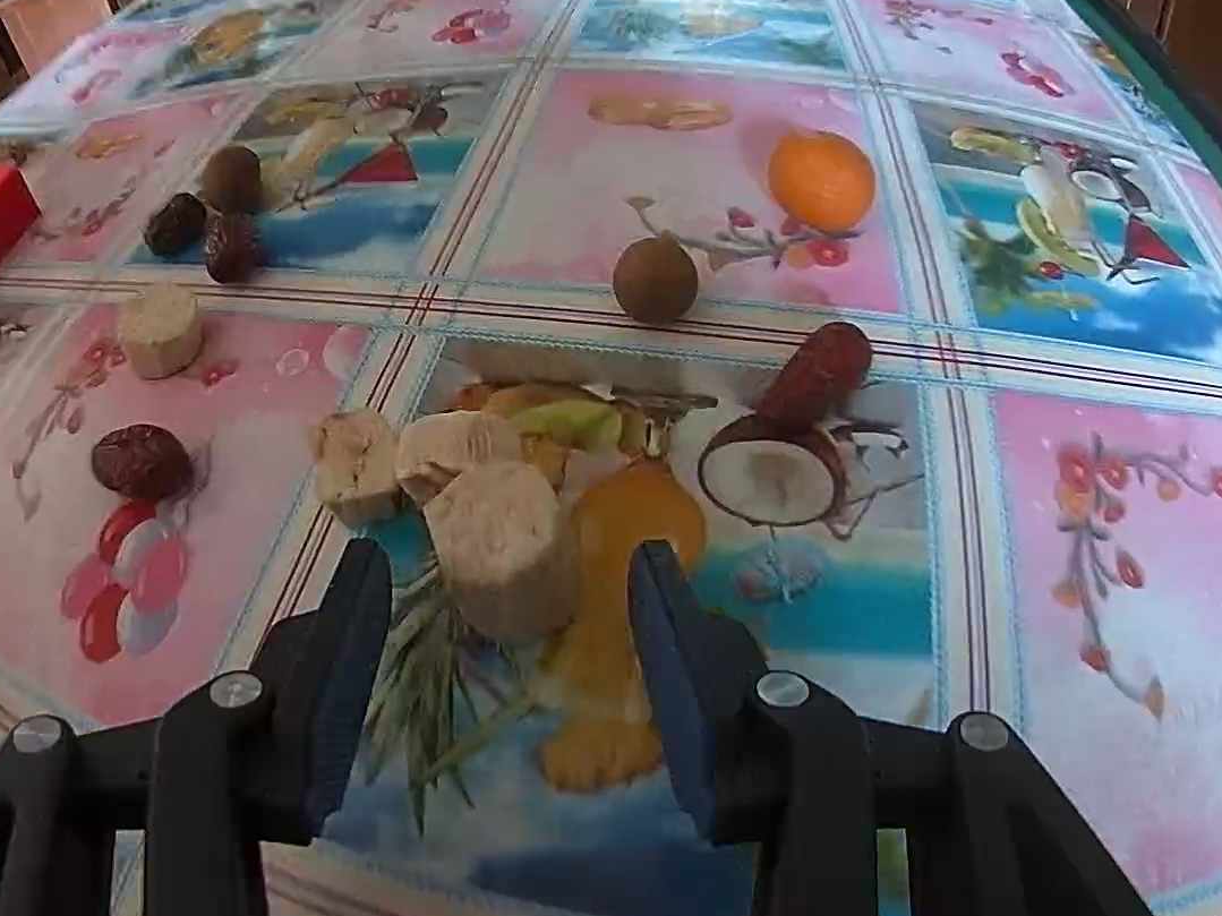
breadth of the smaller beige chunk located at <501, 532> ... 23 mm
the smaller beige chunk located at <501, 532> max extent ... 34 mm
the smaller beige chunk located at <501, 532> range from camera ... 117 mm
